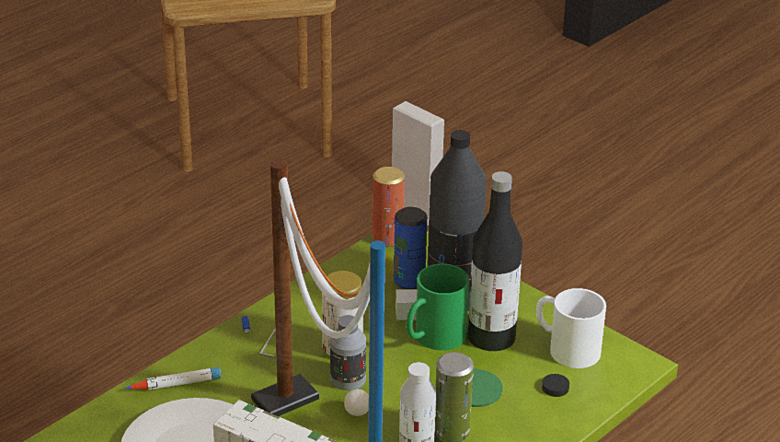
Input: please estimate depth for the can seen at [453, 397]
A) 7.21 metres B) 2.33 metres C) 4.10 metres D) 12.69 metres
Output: B
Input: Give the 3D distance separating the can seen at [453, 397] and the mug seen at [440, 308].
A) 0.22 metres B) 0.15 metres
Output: A
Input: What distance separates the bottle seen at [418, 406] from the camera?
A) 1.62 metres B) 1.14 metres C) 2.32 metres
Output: C
